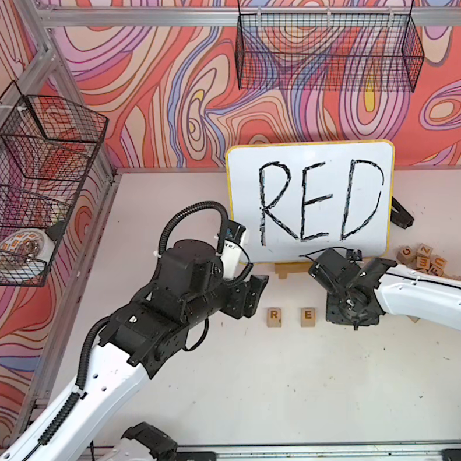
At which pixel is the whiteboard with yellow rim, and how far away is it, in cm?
(289, 201), 91.2 cm
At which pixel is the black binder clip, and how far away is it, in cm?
(401, 215), 109.6 cm
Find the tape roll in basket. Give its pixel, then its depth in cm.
(24, 242), 74.3 cm
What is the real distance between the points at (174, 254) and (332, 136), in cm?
74.2
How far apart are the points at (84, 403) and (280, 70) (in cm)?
80.8
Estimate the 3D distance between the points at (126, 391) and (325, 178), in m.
0.555
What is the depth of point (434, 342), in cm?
90.3
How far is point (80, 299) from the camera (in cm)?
98.7
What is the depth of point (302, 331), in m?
0.918
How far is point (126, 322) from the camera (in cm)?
51.6
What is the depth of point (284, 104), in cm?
110.7
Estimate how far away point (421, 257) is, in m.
1.003
